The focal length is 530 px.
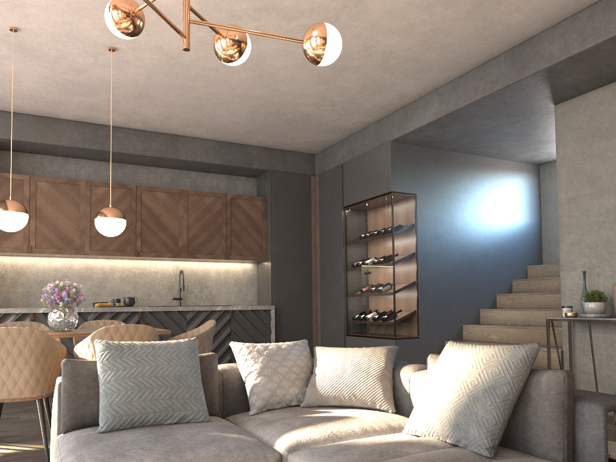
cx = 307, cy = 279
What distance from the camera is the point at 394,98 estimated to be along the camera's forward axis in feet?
17.9

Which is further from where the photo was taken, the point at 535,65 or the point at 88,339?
the point at 535,65

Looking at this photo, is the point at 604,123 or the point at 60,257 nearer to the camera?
the point at 604,123

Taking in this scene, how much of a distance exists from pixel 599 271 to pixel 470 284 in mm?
1919

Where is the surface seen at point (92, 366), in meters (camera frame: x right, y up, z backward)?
(-1.06, -0.43, -2.63)

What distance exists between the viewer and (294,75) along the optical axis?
4874mm

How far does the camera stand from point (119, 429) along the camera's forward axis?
2421 mm

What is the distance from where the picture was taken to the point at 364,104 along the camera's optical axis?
559 cm

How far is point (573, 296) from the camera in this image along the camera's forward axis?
4683mm

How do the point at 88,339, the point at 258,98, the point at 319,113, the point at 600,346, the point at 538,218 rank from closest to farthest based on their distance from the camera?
the point at 88,339 < the point at 600,346 < the point at 258,98 < the point at 319,113 < the point at 538,218

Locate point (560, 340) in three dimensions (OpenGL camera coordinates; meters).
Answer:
(2.41, -0.58, -5.08)

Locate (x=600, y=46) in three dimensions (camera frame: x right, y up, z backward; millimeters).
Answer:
(2076, 1653, -3768)

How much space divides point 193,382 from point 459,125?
403 cm

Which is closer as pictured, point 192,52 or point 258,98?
point 192,52

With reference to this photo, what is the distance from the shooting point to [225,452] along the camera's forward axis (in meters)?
2.18

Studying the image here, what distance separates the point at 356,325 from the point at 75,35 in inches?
163

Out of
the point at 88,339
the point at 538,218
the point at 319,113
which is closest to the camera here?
the point at 88,339

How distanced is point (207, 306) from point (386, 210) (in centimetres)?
242

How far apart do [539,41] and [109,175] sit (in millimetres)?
4943

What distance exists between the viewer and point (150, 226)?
21.1 ft

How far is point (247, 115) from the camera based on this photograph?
5.88 metres

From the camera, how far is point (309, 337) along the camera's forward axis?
7187mm

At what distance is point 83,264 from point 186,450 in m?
4.86
